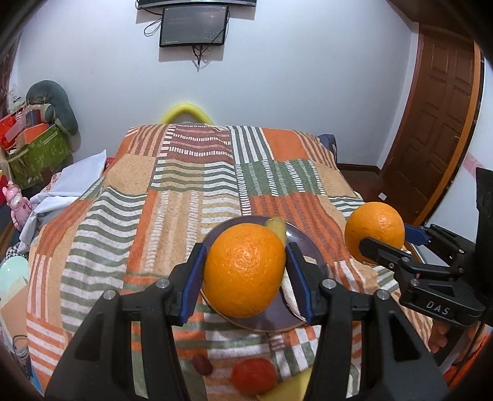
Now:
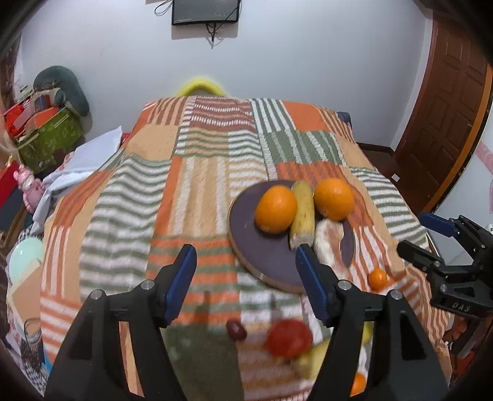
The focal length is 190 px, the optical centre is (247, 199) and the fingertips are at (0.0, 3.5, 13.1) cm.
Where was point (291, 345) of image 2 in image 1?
[257, 381]
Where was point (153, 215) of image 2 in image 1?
[127, 250]
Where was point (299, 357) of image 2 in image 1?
[264, 392]
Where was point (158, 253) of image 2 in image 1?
[131, 288]
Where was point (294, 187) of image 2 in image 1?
[267, 224]
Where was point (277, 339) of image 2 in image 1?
[243, 374]
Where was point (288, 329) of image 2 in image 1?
[255, 366]
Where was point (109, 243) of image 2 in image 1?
[86, 275]
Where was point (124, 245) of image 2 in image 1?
[99, 279]
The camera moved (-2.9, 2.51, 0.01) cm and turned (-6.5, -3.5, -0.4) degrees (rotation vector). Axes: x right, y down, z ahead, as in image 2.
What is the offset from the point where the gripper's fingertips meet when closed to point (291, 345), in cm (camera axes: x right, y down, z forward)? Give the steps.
Same point in image 1: (257, 381)
Lens distortion: too large to triangulate
Depth by eye ≈ 13.7 cm
Right of the camera ≈ 4.2 cm
Down from the camera ≈ 14.0 cm
Offset = (right, down, depth) - fingertips = (4.2, 14.0, 13.7) - (0.0, 3.5, 13.1) = (4.2, 10.5, 0.6) cm
If I closed now, would that point be between the fingertips? no
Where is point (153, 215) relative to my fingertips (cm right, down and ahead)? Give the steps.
Same point in image 1: (127, 250)
Lens distortion: too large to triangulate
Depth by eye ≈ 25.3 cm
Right of the camera ≈ -13.8 cm
Down from the camera ≈ 2.4 cm
Offset = (right, down, depth) - fingertips = (-13.8, 2.4, 25.3) - (0.0, 3.5, 13.1) = (-13.8, -1.1, 12.2) cm
If I closed now, would that point be between the fingertips? no
